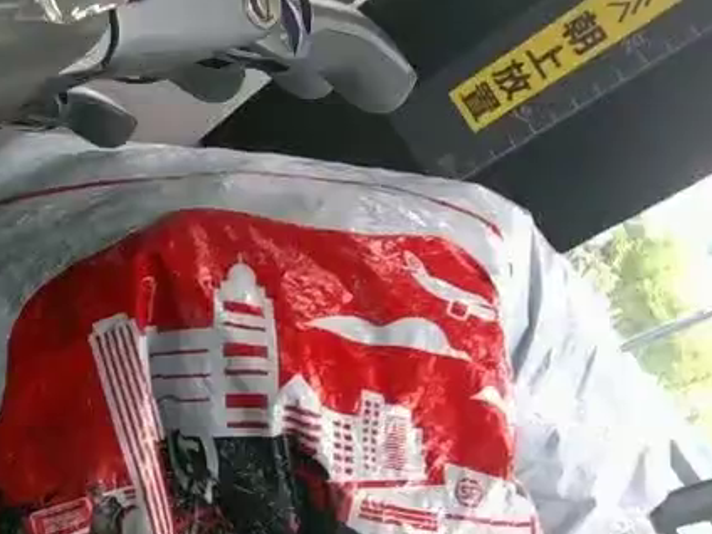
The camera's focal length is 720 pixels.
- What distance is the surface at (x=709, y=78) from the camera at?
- 31cm.
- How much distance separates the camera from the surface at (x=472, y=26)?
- 33cm.
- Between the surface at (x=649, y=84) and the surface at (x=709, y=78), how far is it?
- 2cm.
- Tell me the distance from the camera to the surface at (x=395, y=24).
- 34cm.
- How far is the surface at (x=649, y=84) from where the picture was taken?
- 32cm.
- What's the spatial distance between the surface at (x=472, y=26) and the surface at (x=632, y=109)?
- 8cm.
